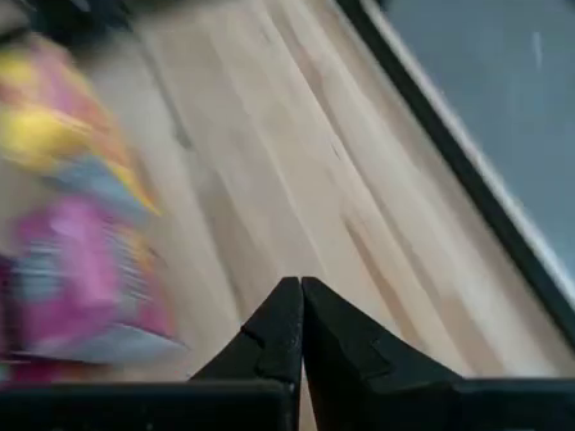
> Estimate the camera's range to the surface at (540,86). A rough figure will do.
162cm.
> How much further from the camera does the surface at (281,141) appear to be than the surface at (534,368)? A rough figure will do.
10cm.
> Where along the depth axis is the surface at (420,167), counting from the camera? A rough figure will do.
48cm.
> Need depth of the surface at (324,53) from the camera. A rough figure will do.
55cm.
> hey which is further back, the surface at (312,59) or the surface at (281,316)
The surface at (312,59).
